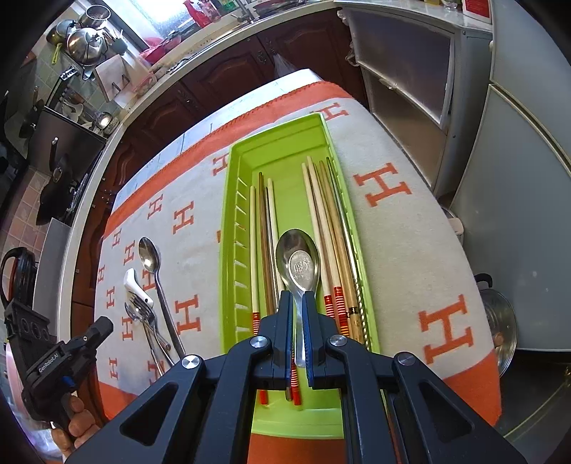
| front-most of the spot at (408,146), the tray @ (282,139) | The tray @ (282,139). |
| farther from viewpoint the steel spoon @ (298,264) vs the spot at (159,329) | The spot at (159,329). |
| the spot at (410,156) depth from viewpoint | 0.781m. |
